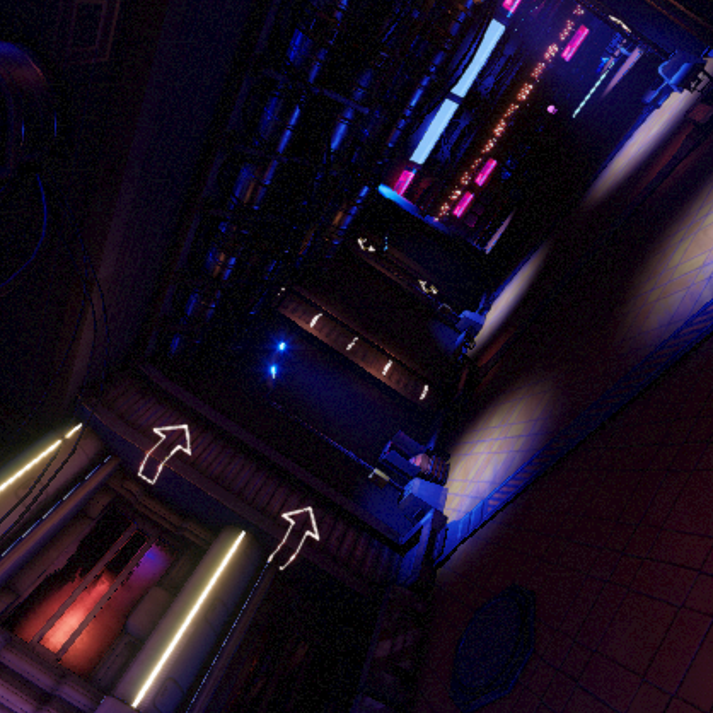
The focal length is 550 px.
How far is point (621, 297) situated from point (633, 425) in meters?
5.01

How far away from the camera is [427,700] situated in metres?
9.10

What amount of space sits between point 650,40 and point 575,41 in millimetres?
33352

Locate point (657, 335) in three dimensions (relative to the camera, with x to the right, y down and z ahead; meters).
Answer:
(5.51, -0.31, 10.56)

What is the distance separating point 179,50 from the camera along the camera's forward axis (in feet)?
28.9

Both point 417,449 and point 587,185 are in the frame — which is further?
point 587,185

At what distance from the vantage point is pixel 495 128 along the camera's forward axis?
175 ft

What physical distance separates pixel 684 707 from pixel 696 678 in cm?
30

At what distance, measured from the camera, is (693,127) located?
16.8 m

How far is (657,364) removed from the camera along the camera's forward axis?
31.8ft

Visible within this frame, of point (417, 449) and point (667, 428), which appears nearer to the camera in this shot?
point (667, 428)

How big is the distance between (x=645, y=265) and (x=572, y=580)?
832 cm

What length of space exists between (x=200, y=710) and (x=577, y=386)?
10170mm

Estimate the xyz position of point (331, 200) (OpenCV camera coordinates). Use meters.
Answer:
(-1.08, -6.04, 22.49)

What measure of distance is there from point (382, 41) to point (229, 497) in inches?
415

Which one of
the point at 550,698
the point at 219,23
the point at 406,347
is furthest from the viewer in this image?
the point at 406,347

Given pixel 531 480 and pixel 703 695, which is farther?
pixel 531 480

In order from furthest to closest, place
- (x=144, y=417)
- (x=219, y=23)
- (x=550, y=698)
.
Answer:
(x=144, y=417)
(x=219, y=23)
(x=550, y=698)

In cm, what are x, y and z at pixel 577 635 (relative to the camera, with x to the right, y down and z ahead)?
(289, 370, 702)

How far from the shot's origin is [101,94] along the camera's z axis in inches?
345

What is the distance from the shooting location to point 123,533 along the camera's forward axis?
12.4 m

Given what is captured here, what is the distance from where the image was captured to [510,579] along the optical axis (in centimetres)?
936

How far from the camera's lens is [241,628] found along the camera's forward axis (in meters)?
11.2
